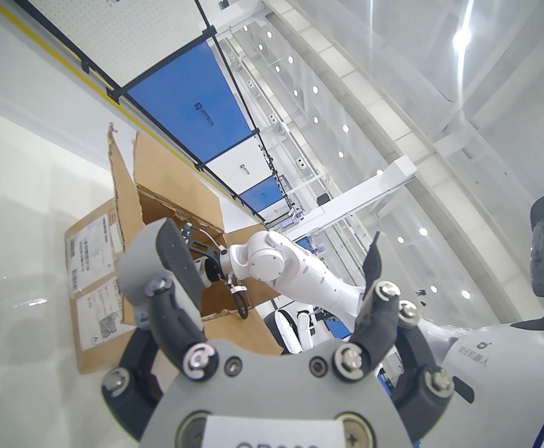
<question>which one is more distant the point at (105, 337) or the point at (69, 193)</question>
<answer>The point at (69, 193).</answer>
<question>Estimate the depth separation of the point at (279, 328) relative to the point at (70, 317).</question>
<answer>6.0 feet.</answer>
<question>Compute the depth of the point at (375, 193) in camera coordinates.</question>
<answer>16.7 feet.</answer>
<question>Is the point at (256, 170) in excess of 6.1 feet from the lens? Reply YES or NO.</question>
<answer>YES.</answer>
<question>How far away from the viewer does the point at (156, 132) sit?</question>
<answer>7.8 feet.</answer>
